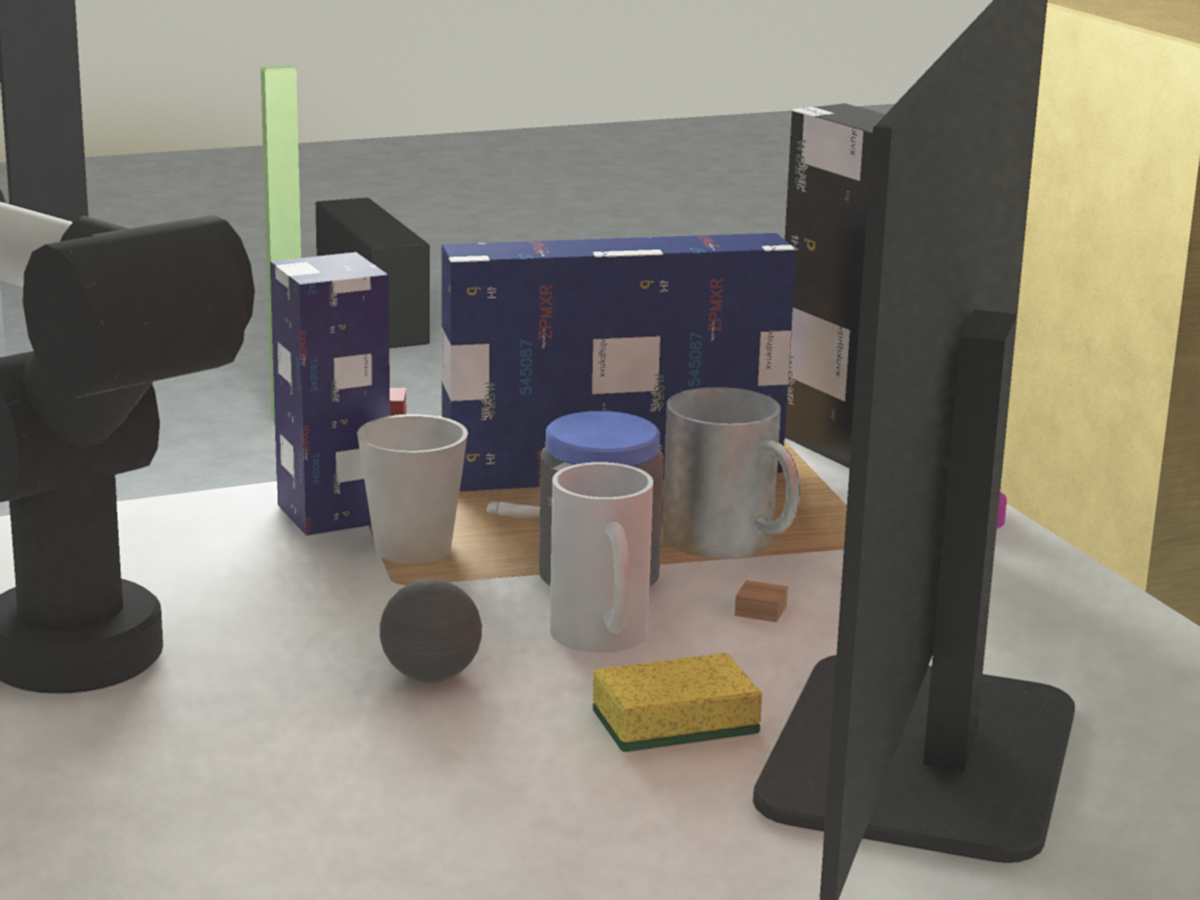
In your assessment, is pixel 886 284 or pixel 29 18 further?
pixel 29 18

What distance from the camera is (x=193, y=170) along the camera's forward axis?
5812 millimetres

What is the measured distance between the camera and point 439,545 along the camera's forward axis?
1584mm

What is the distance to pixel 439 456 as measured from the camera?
1547 mm

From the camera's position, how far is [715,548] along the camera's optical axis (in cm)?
160.2

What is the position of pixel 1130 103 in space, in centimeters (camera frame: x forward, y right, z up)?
(271.5, 66.8, 43.6)

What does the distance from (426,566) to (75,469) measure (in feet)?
1.041

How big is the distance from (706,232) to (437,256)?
703mm

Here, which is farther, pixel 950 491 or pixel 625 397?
pixel 625 397

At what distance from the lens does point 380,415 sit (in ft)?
5.316

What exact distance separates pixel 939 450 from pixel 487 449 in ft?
1.932

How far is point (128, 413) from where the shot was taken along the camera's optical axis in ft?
4.373

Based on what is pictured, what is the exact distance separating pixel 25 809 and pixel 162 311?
298 millimetres

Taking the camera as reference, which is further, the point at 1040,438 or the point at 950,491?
the point at 1040,438

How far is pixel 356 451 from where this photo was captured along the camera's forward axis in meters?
1.621

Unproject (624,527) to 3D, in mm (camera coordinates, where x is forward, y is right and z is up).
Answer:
(1423, 16, -51)

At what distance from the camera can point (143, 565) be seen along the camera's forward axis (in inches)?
61.74
